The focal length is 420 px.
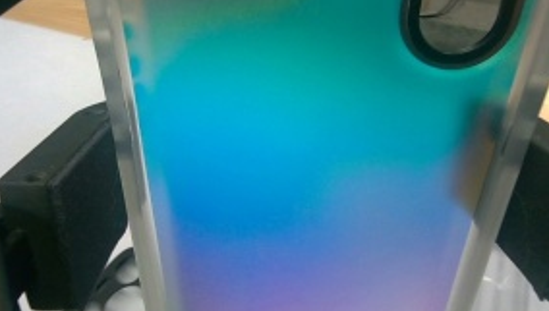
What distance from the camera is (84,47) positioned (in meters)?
0.456

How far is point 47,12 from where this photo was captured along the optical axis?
1.780 feet

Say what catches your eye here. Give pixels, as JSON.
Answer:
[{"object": "rainbow phone case", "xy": [312, 140]}]

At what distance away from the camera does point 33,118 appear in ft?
1.285

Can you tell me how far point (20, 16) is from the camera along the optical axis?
1.783ft

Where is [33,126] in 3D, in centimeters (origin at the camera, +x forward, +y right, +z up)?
(38.4, -22.4, 2.7)

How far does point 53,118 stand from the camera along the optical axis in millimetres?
388

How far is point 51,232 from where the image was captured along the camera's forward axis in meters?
0.069

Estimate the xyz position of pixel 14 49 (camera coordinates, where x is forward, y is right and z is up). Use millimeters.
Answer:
(470, -300, 123)

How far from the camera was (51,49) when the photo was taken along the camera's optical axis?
46.0cm

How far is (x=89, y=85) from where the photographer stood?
0.412 meters
